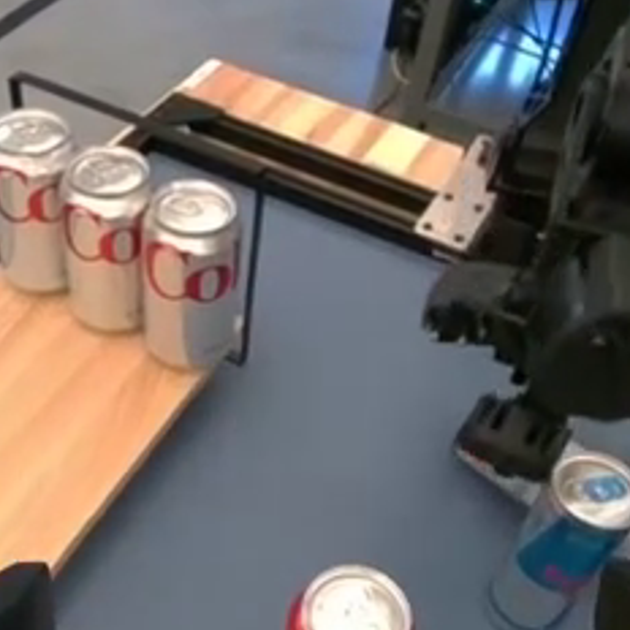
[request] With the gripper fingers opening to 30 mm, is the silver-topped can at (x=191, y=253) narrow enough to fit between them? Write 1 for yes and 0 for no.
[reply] 0
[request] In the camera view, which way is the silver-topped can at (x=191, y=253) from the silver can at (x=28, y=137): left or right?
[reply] right
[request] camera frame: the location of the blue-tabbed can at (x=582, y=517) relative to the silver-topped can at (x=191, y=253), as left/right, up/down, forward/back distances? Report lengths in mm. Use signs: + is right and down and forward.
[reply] (219, 163, -86)
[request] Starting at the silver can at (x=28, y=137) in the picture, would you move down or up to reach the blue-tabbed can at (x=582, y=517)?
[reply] down
